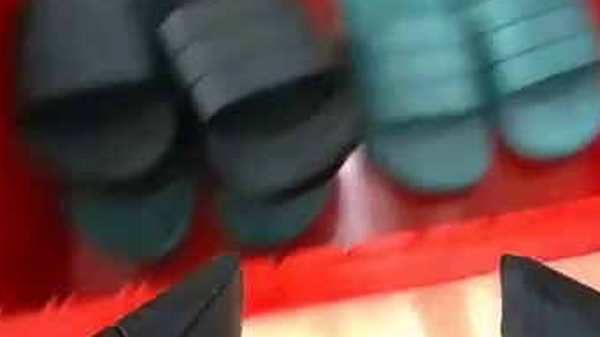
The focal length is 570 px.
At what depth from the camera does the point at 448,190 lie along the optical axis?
43.4cm

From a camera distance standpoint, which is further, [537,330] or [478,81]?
[478,81]

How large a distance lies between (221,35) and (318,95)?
0.071 m

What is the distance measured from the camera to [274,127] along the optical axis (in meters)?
0.364

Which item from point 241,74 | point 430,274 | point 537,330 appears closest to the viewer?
point 537,330

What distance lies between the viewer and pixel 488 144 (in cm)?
44.8

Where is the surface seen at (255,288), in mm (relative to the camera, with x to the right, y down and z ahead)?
(-19, 51, 241)

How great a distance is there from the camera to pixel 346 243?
0.438 m

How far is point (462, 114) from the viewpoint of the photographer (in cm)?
43.5

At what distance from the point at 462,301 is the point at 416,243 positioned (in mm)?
216

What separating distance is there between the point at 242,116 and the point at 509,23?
0.701 feet

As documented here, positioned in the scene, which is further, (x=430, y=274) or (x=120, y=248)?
(x=120, y=248)

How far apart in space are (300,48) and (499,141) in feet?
0.639

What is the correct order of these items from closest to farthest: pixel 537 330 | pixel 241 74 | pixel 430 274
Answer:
pixel 537 330 → pixel 430 274 → pixel 241 74

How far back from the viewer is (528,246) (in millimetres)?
237

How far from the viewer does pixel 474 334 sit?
0.427 metres

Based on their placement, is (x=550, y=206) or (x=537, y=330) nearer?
(x=537, y=330)

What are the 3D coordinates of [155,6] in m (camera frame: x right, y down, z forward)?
(-0.098, -0.111, 0.396)

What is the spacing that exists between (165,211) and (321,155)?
0.469ft

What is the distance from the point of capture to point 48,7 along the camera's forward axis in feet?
1.203

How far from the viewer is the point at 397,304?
0.433 meters

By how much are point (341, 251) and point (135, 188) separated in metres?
0.227

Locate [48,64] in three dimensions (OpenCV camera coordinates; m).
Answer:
(-0.154, -0.064, 0.357)
